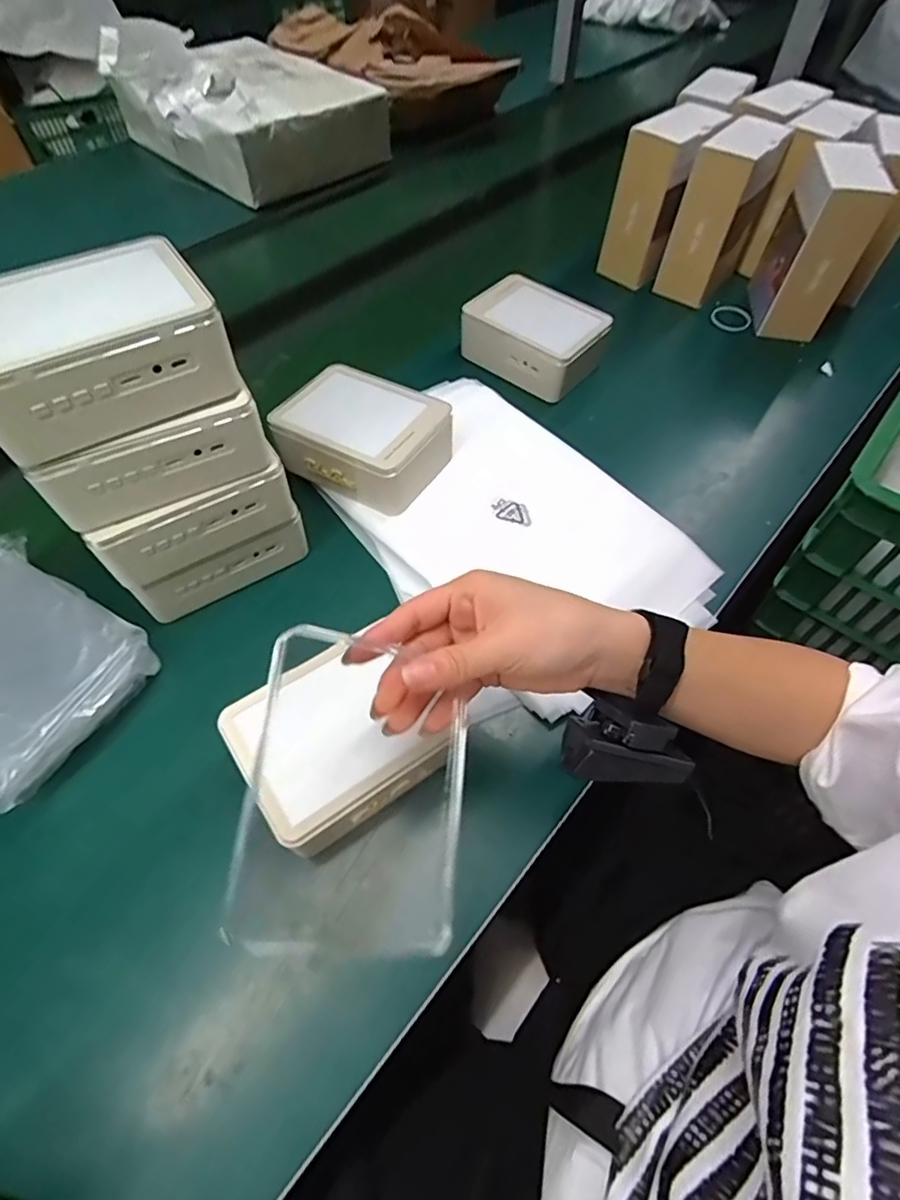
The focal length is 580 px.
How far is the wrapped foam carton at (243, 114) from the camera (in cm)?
96.5
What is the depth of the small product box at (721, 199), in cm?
71.5
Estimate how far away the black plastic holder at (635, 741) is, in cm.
32.4
